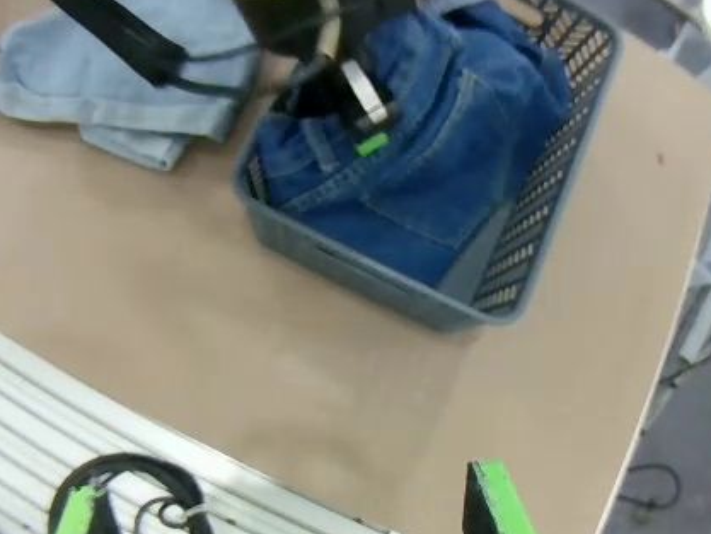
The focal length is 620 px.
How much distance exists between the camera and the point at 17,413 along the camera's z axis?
59.9 centimetres

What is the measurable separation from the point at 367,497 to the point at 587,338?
249 millimetres

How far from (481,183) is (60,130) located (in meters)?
0.39

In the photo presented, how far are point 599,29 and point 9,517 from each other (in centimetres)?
77.5

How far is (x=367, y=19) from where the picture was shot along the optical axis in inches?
12.05

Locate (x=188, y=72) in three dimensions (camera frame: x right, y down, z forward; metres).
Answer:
(-0.156, -0.181, 0.542)

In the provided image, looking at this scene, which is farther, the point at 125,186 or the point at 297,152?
the point at 125,186

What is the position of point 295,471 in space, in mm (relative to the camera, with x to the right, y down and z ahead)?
(-51, 167, 488)

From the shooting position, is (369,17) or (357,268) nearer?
(369,17)

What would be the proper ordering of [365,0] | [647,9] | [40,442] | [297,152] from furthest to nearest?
1. [647,9]
2. [40,442]
3. [297,152]
4. [365,0]

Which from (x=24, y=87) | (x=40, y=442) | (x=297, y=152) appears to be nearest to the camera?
(x=297, y=152)

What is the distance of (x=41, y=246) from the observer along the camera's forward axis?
507 mm

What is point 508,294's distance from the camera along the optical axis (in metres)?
0.44

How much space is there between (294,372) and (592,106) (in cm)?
32.9

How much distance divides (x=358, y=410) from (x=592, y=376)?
22.0 centimetres

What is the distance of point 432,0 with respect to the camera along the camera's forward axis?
1.673ft

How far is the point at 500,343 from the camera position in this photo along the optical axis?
0.53 metres

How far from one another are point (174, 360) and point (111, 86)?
10.17 inches

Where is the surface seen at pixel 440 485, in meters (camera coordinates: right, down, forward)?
(0.071, 0.185, 0.499)

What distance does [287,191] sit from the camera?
44.3cm

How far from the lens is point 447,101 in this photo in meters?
0.44

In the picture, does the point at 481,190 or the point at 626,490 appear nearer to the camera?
the point at 481,190

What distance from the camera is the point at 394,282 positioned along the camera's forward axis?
0.43m
